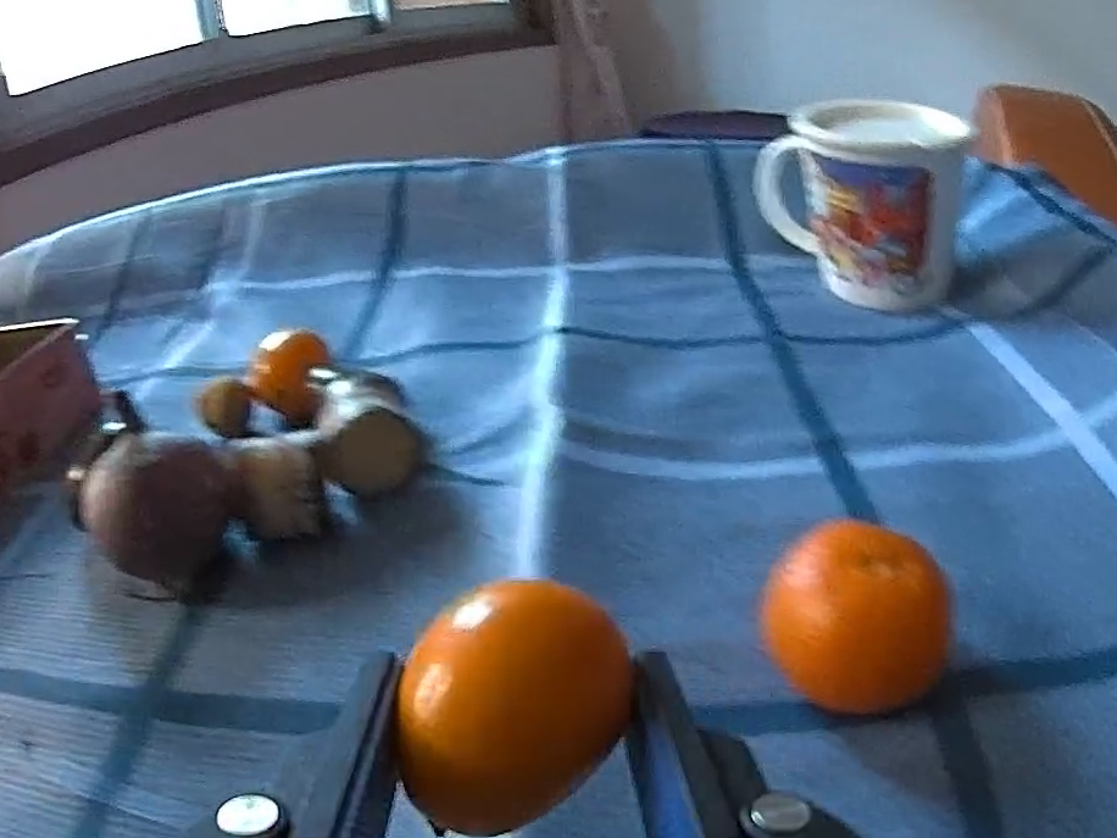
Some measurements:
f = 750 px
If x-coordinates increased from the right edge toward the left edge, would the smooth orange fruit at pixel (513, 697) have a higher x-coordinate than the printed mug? yes
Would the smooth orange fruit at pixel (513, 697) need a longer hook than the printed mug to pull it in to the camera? no
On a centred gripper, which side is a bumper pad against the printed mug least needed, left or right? left
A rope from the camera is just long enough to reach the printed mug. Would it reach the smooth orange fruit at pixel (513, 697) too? yes
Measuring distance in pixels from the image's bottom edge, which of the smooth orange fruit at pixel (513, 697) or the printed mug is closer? the smooth orange fruit
